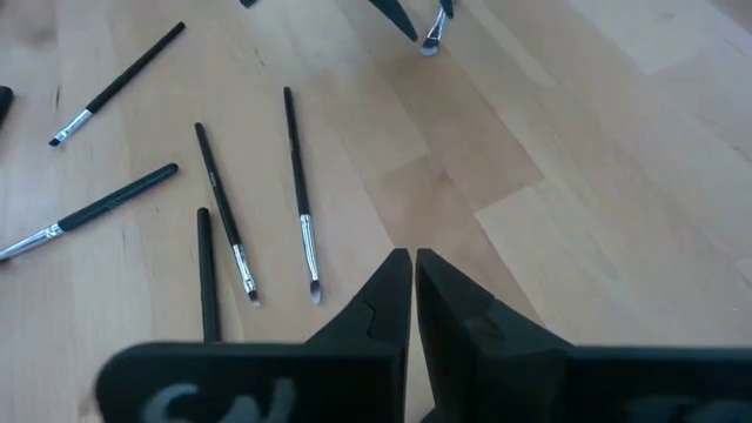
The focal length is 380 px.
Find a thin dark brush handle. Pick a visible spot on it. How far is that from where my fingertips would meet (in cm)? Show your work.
Where the fingertips would meet: pixel (413, 276), depth ≈ 10.9 cm
Thin dark brush handle: pixel (136, 187), depth ≈ 25.1 cm
Ahead = object depth − fingertip depth = 25.1 − 10.9 = 14.2 cm
Right of the fingertips ≈ -17.0 cm
Down from the fingertips ≈ -3.5 cm
Straight-line distance = √(ahead² + right² + down²) = √(14.2² + (-17.0)² + (-3.5)²) = 22.4 cm
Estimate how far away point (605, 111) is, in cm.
23.0
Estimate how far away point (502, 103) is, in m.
0.244
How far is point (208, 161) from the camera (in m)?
0.254
